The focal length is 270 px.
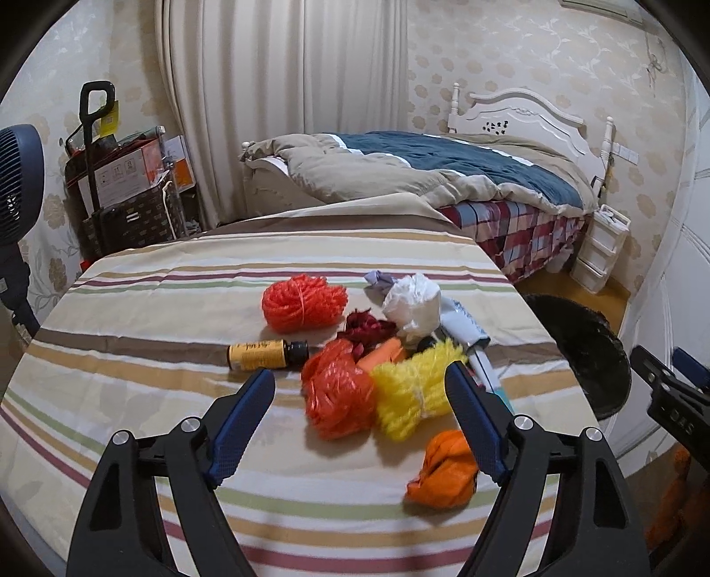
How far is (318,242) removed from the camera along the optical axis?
15.94 inches

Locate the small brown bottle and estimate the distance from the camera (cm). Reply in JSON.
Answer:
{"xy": [266, 355], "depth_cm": 21.5}

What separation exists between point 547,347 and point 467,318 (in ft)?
0.36

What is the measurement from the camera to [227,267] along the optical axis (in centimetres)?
35.2

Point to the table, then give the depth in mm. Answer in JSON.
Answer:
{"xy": [133, 311], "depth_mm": 275}

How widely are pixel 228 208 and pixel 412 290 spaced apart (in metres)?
1.99

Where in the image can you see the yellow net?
(413, 395)

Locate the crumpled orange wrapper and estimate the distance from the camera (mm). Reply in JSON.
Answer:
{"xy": [444, 471], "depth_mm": 133}

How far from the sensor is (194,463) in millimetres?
51

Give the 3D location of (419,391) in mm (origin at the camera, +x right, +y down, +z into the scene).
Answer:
(41, 60, 165)

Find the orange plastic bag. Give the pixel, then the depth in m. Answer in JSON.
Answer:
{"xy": [337, 391], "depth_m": 0.169}

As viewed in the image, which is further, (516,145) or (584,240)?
(516,145)

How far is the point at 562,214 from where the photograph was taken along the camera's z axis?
0.95 meters

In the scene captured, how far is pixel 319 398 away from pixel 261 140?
203.2 centimetres

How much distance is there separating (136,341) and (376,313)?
28.2cm

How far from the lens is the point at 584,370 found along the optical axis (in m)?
0.39

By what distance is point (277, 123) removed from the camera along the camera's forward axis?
1639 mm

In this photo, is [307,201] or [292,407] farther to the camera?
[307,201]

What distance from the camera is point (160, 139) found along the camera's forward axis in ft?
3.29

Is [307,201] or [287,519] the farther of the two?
[307,201]

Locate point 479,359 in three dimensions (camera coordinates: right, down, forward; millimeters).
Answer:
(108, 54, 218)

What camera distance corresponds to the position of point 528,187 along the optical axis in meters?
0.72
